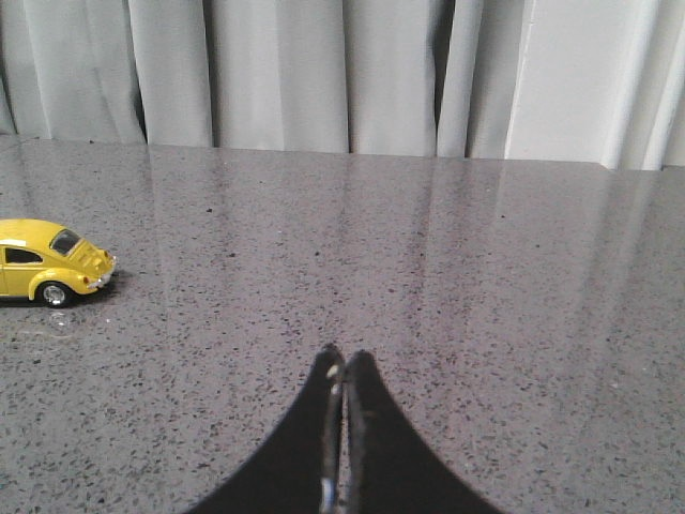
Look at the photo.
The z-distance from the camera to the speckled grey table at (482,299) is 0.332 m.
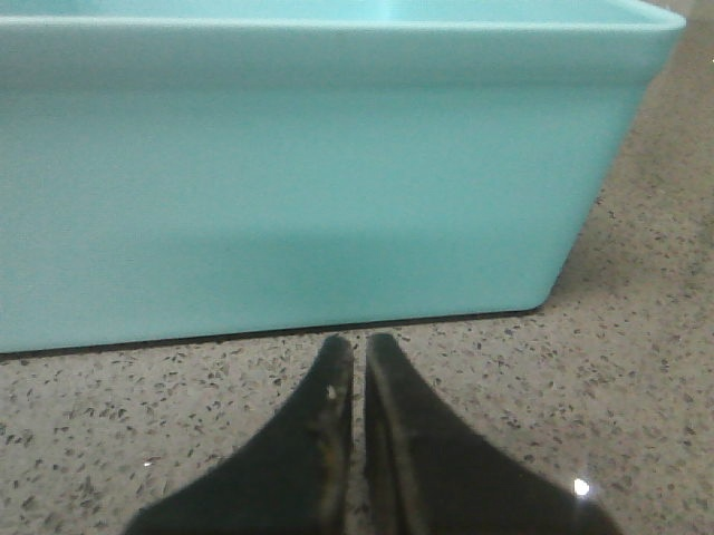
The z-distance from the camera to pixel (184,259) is 0.157 m.
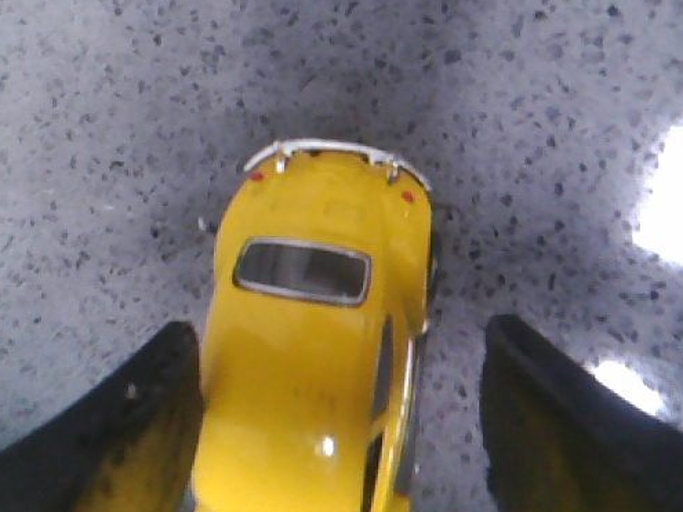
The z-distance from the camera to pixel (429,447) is 0.162 m.
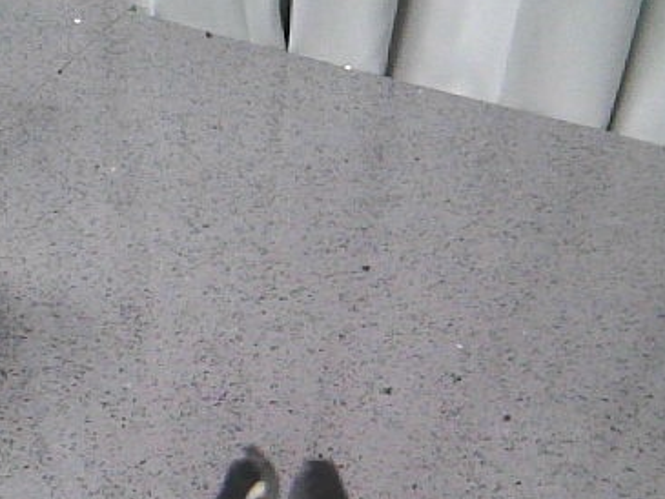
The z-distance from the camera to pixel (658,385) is 0.480 m.
